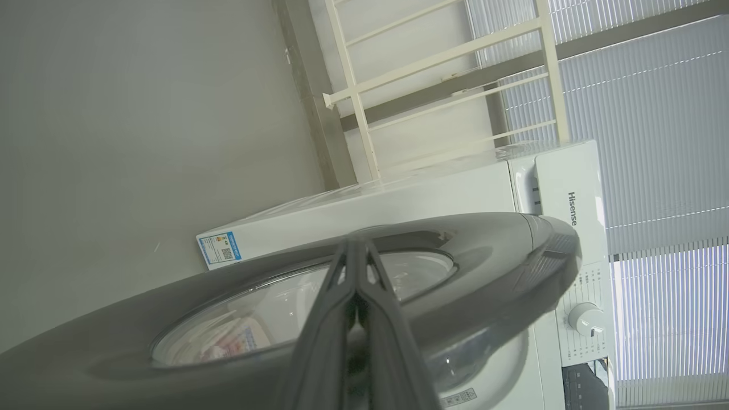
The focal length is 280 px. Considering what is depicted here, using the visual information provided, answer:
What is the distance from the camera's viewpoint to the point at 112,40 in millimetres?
607

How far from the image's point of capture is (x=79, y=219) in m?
0.500

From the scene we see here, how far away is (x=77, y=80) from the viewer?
1.733 ft

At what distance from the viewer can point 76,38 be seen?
530 millimetres

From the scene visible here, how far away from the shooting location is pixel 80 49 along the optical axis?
0.536 metres

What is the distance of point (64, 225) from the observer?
477mm

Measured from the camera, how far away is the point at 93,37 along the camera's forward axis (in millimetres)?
564
